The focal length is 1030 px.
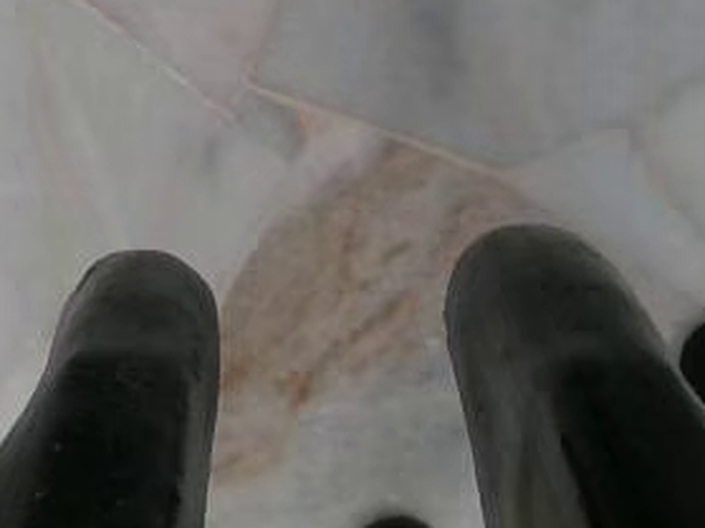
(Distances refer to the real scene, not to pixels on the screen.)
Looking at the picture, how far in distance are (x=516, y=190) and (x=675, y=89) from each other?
0.119m

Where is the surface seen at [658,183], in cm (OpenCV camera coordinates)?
(19.0, -5.1, 66.2)

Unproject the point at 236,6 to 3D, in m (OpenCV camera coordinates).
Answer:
(-0.075, -0.165, 0.653)

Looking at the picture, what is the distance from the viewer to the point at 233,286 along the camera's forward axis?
0.649 meters

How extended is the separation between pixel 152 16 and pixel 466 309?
573mm

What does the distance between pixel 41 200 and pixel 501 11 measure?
31.7 centimetres

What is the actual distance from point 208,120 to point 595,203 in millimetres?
249

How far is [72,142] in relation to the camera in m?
0.650

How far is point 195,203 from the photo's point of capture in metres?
0.651

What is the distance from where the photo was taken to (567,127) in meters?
0.660

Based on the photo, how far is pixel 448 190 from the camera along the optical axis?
656mm

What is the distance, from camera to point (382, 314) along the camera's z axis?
65.3 centimetres

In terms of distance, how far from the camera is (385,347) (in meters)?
0.653

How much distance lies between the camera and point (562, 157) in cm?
65.9

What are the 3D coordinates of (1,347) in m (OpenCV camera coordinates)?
(-0.226, 0.054, 0.648)

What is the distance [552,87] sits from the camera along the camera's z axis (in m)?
0.660

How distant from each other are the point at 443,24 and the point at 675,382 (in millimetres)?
586

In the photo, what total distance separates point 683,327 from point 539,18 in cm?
21.4
